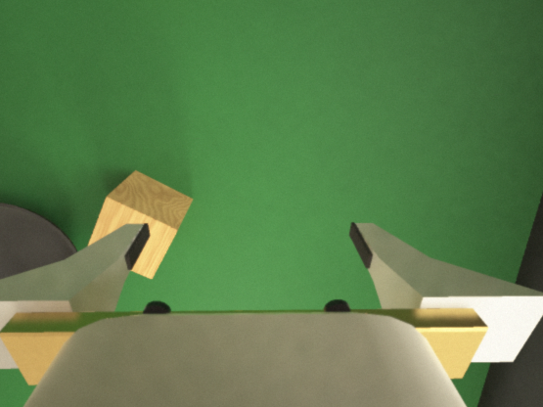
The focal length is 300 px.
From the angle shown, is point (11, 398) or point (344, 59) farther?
point (11, 398)

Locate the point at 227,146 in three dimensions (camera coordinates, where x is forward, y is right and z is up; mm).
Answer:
(219, -33, 42)

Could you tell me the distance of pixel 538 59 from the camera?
20.0 centimetres

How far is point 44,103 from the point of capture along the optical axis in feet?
0.664

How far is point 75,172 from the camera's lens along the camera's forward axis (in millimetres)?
225

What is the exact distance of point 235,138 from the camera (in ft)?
0.712

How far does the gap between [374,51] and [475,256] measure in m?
0.197

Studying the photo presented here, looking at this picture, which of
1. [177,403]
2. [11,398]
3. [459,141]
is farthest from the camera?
[11,398]

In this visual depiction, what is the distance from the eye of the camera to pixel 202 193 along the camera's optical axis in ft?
0.772

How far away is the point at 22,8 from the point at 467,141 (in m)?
0.305

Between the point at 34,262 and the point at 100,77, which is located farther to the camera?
the point at 34,262

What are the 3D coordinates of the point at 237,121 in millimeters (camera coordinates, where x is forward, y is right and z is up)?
(212, -25, 58)

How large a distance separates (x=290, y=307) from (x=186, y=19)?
251mm

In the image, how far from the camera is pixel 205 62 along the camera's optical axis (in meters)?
0.194

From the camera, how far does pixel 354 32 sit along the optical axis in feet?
0.623

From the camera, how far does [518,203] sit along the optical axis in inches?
9.68

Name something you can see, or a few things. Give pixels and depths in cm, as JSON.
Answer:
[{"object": "block", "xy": [143, 207], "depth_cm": 19.3}, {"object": "bowl", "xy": [3, 242], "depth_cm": 24.7}]

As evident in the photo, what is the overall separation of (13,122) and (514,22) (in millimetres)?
337
